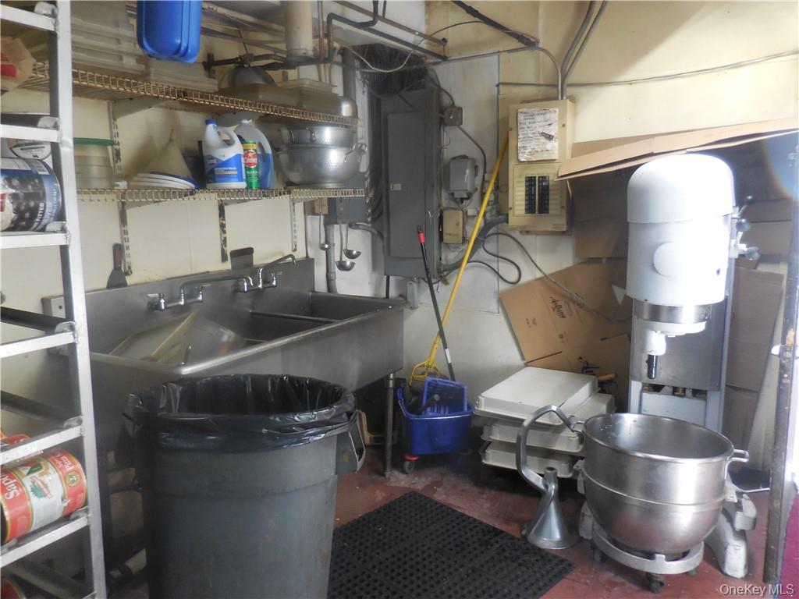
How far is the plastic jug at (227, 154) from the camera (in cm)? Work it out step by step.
Opposite edges: (212, 119), (219, 189)
Real span ~ 30.0 cm
Span in pixels = sqrt((219 - 212)**2 + (189 - 119)**2) = 70 px
Focal length ~ 580 px
Distance = focal length * real span / span in pixels = 580 * 30.0 / 70 = 248.6 cm
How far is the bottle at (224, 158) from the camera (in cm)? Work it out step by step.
Opposite edges: (212, 119), (218, 189)
Real span ~ 29.9 cm
Span in pixels = sqrt((218 - 212)**2 + (189 - 119)**2) = 70 px
Distance = focal length * real span / span in pixels = 580 * 29.9 / 70 = 247.7 cm
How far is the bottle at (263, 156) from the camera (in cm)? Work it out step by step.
Opposite edges: (243, 119), (273, 188)
Real span ~ 34.6 cm
Span in pixels = sqrt((273 - 243)**2 + (188 - 119)**2) = 75 px
Distance = focal length * real span / span in pixels = 580 * 34.6 / 75 = 267.6 cm
